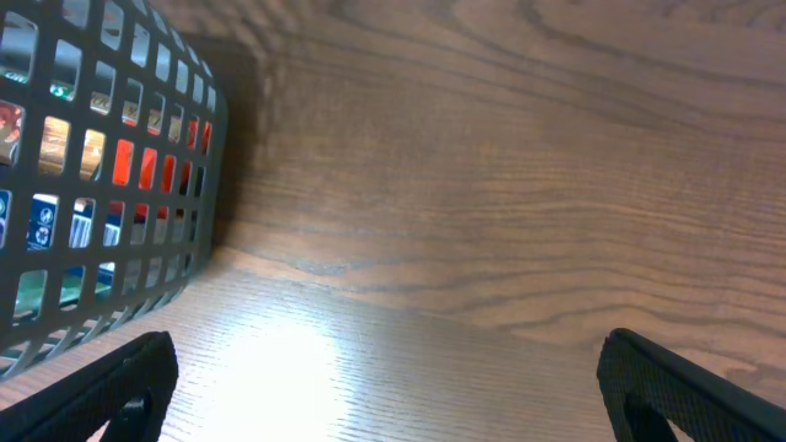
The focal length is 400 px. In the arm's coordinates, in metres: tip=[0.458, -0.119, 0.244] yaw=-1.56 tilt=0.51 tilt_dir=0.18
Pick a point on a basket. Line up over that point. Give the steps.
Basket: at (113, 104)
Spot straight below the gripper: (418, 280)
Gap right in the picture ≈ -0.161 m
Gap up in the picture ≈ 0.105 m
Picture right, in the arm's axes = (cos(yaw), sin(yaw)) = (cos(-1.56), sin(-1.56)) = (0.011, -1.000)
Picture up, in the arm's axes = (-sin(yaw), cos(yaw)) = (1.000, 0.011)
Move = gap right · picture right + gap up · picture up = -0.161 · (0.011, -1.000) + 0.105 · (1.000, 0.011) = (0.103, 0.162) m
New position = tip + move = (0.458, -0.119) + (0.103, 0.162) = (0.561, 0.043) m
Length of the move = √(0.103² + 0.162²) = 0.192 m
Already lined up (within 0.02 m)? 0.192 ≥ 0.02, so no
